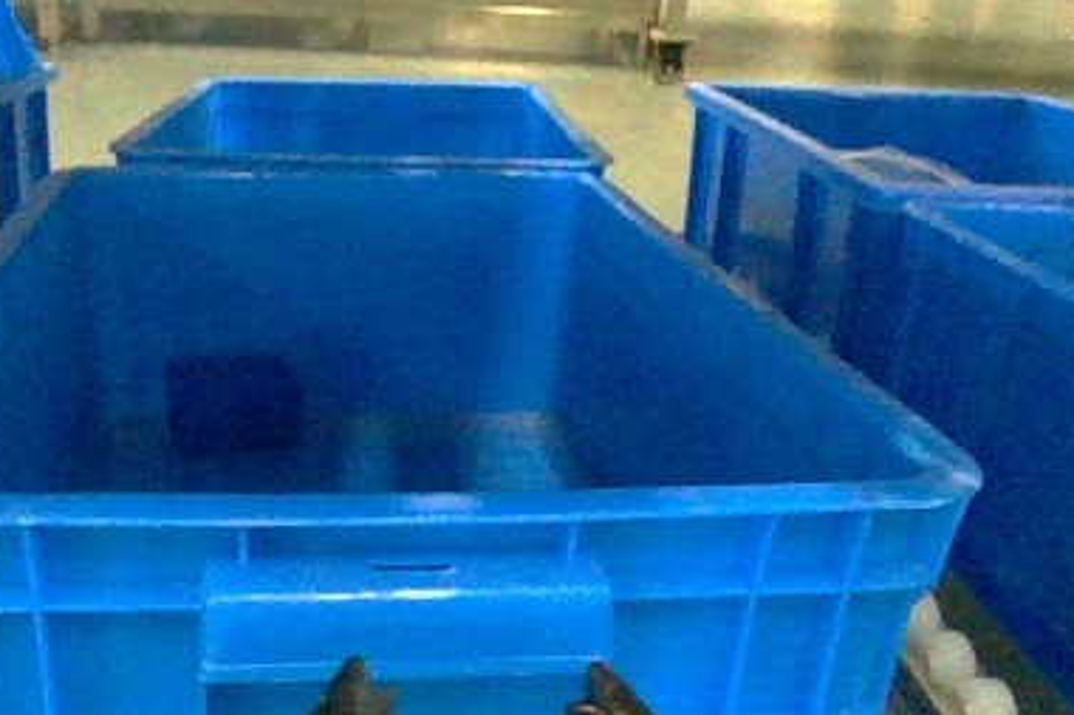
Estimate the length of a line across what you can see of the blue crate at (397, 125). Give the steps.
Real size ≈ 33.3 cm
Edges: (145, 122), (575, 128)
Size in pixels = √((575 - 145)² + (128 - 122)²) = 430 px
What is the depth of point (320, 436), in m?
0.730
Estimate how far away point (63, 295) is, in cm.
60.7
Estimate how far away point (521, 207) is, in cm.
69.0
